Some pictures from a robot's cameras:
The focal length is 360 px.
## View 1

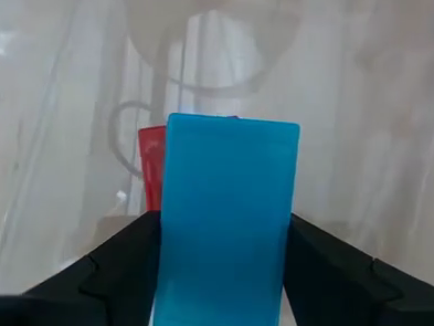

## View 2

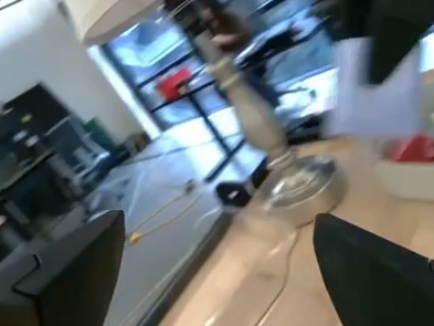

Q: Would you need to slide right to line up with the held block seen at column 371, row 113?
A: Yes
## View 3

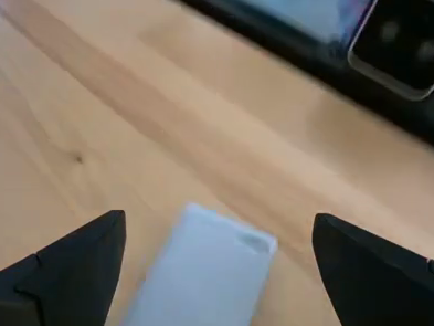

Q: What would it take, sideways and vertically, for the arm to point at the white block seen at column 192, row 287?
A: Left: 0.7 cm and down: 1.8 cm
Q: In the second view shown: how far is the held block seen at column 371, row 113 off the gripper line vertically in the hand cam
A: Up: 1.6 cm
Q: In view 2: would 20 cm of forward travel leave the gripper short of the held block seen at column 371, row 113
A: No
